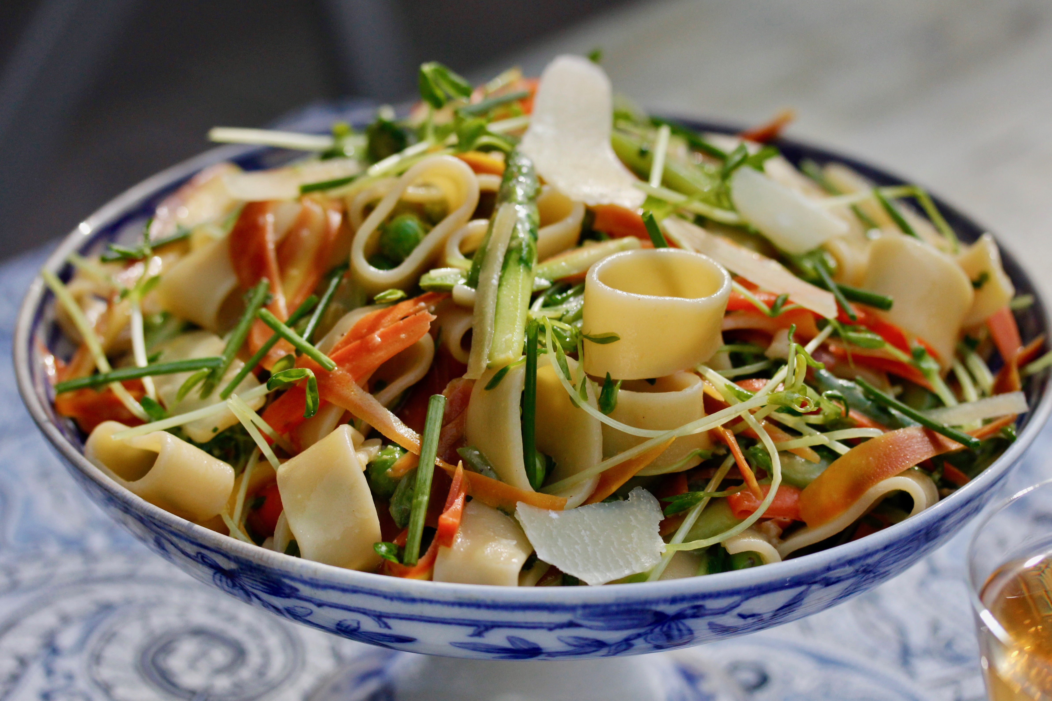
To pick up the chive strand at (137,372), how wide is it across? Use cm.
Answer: 0.3 centimeters
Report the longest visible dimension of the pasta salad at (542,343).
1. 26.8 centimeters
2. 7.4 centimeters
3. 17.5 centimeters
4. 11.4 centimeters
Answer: 1. 26.8 centimeters
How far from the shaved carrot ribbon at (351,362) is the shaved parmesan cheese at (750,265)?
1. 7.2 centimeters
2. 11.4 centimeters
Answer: 2. 11.4 centimeters
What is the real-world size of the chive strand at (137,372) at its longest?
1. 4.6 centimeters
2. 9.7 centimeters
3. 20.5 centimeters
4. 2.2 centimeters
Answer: 1. 4.6 centimeters
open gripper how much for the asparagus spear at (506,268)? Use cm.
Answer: 1.5 centimeters
